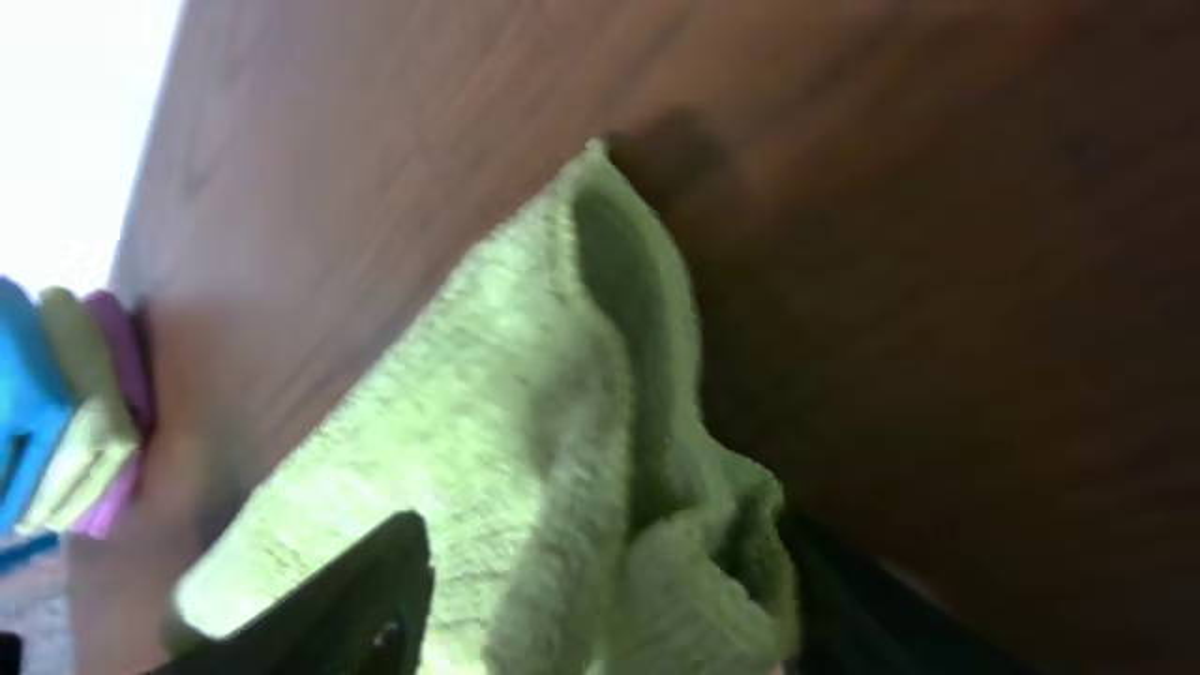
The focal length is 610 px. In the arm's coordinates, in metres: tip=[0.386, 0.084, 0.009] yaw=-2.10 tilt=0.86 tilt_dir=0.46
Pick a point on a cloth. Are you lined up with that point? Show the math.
Cloth: pixel (514, 430)
Going straight down, the gripper lands at: (593, 558)
Offset right in the image: about -0.020 m
Offset up in the image: about 0.018 m
Image right, in the arm's axes = (cos(yaw), sin(yaw)) = (cos(-2.10), sin(-2.10)) = (-0.505, -0.863)
Image up, in the arm's axes = (-sin(yaw), cos(yaw)) = (0.863, -0.505)
Move = offset right * image right + offset up * image up = -0.020 * (-0.505, -0.863) + 0.018 * (0.863, -0.505) = (0.026, 0.008) m
Target = tip + move = (0.386, 0.084) + (0.026, 0.008) = (0.412, 0.092) m
Length of the move = sqrt(0.026^2 + 0.008^2) = 0.027 m
Lined up (within 0.02 m)? 0.027 >= 0.02, so no
